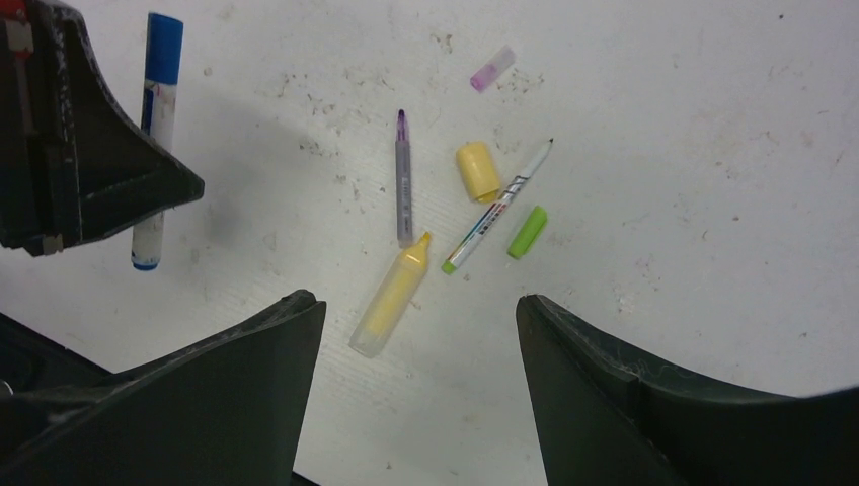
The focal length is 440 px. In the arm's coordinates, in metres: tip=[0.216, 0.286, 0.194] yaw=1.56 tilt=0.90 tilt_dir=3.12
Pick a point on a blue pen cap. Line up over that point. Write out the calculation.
Blue pen cap: pixel (165, 27)
Where the gripper would land: (419, 273)
Error right in the picture ≈ -0.122 m
Error up in the picture ≈ 0.124 m
Picture right, in the arm's axes = (cos(yaw), sin(yaw)) = (cos(1.56), sin(1.56)) = (0.011, 1.000)
Picture up, in the arm's axes = (-sin(yaw), cos(yaw)) = (-1.000, 0.011)
Move = error right * picture right + error up * picture up = -0.122 * (0.011, 1.000) + 0.124 * (-1.000, 0.011) = (-0.125, -0.121) m
Goal = tip + move = (0.216, 0.286) + (-0.125, -0.121) = (0.091, 0.165) m
Distance to move = sqrt((-0.125)^2 + (-0.121)^2) = 0.174 m
Lined up already (within 0.02 m)? 0.174 >= 0.02, so no
